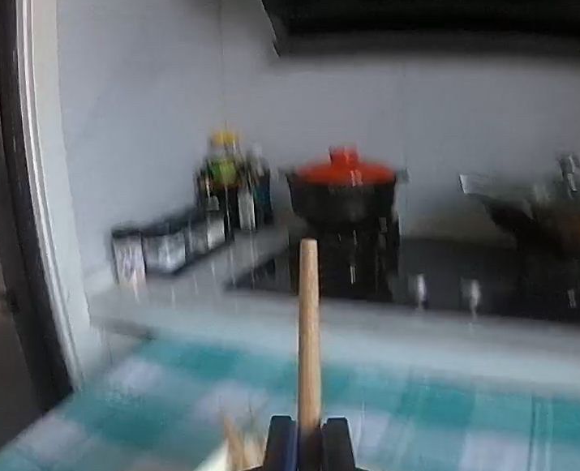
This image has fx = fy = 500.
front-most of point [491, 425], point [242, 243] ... point [491, 425]
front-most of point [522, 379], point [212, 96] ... point [522, 379]
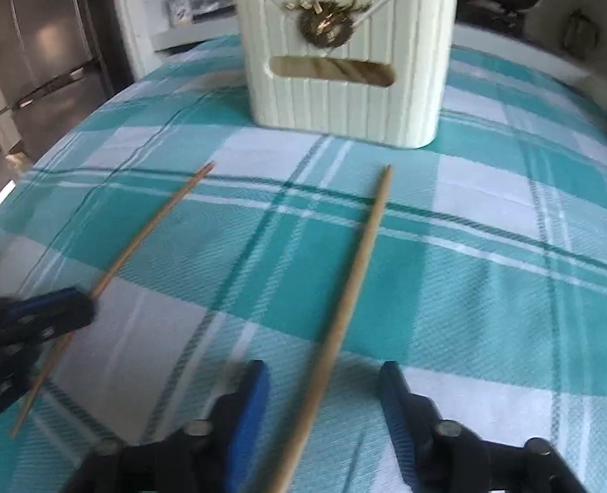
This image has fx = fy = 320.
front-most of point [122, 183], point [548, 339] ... point [548, 339]
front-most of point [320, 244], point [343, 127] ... point [320, 244]
